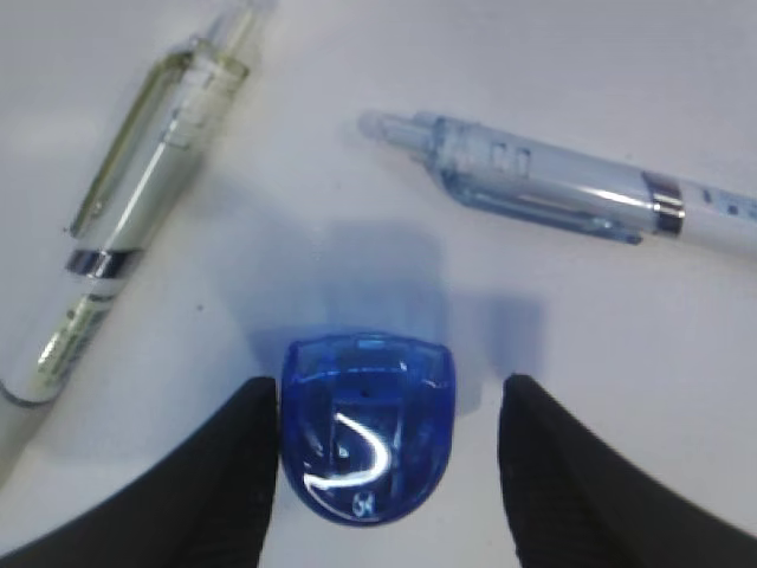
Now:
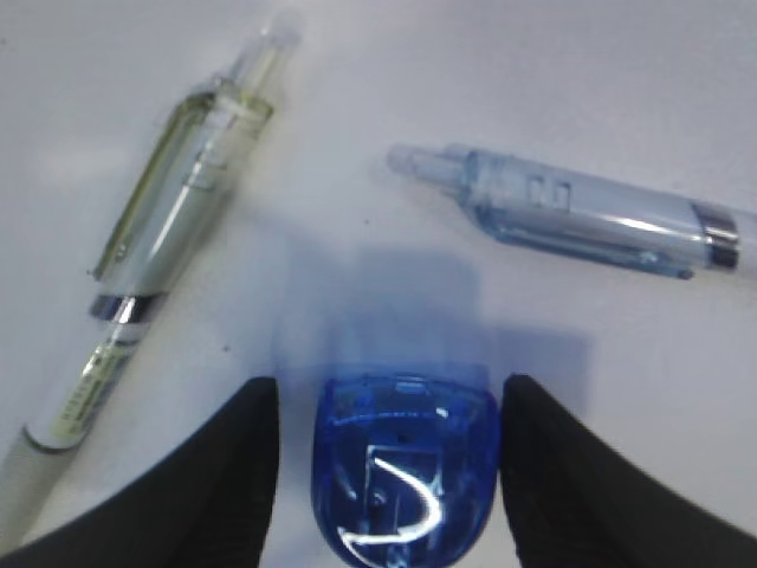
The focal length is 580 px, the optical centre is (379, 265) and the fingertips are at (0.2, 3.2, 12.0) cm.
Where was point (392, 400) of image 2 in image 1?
[354, 357]
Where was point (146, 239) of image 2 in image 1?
[122, 196]
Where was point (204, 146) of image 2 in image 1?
[181, 103]
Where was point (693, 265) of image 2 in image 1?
[642, 231]
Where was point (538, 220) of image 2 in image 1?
[500, 185]
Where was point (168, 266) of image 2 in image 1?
[144, 223]
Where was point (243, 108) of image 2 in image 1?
[219, 68]
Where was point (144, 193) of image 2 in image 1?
[121, 150]
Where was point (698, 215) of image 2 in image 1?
[647, 183]
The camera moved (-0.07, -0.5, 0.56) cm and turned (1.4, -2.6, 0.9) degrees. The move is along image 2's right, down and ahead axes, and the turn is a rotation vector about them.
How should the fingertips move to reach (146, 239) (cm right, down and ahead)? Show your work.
Match in image 1: (122, 196)
Lens distortion: small
With the camera's turn undone = (122, 196) rotated by (-1.4, 2.6, -0.9) degrees = (153, 215)
Disparity in y = 215 - 239 = -24 px
Pixels from centre = 215 - 265 = -50 px
Depth = (focal length · move down - pixels from centre · move ahead) / disparity = (580 · (-0.5) - (-50) · 0.56) / (-24) = (-290 - (-28)) / (-24) = -262 / (-24) = 10.9 cm
Right of the camera = (x - centre x) · depth / focal length = (146 - 379) · 10.9 / 580 = -4.4 cm
Down from the camera = (y - centre y) · depth / focal length = (239 - 265) · 10.9 / 580 = -0.5 cm
Offset = (right, down, depth) - fingertips = (-4.4, -0.5, 10.9) - (0.2, 3.2, 12.0) = (-4.6, -3.7, -1.1) cm
Between the fingers? no
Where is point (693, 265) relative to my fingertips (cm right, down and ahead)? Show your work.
Match in image 1: (642, 231)
Lens distortion: small
With the camera's turn undone = (642, 231) rotated by (-1.4, 2.6, -0.9) degrees = (674, 240)
Disparity in y = 240 - 265 = -25 px
Pixels from centre = 240 - 265 = -25 px
Depth = (focal length · move down - pixels from centre · move ahead) / disparity = (580 · (-0.5) - (-25) · 0.56) / (-25) = (-290 - (-14)) / (-25) = -276 / (-25) = 11.0 cm
Right of the camera = (x - centre x) · depth / focal length = (693 - 379) · 11.0 / 580 = 6.0 cm
Down from the camera = (y - centre y) · depth / focal length = (265 - 265) · 11.0 / 580 = 0.0 cm
Offset = (right, down, depth) - fingertips = (6.0, 0.0, 11.0) - (0.2, 3.2, 12.0) = (5.8, -3.2, -1.0) cm
Between the fingers? no
